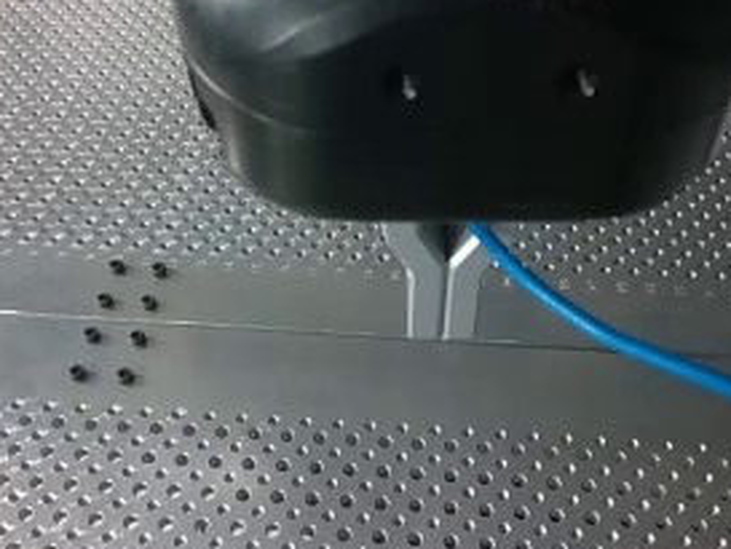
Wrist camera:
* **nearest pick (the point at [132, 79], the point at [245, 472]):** The point at [245, 472]
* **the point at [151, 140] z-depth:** 67.3 cm
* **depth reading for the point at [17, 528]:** 45.6 cm
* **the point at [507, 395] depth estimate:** 51.4 cm
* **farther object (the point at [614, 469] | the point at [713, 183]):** The point at [713, 183]
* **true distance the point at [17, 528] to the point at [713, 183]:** 54.7 cm
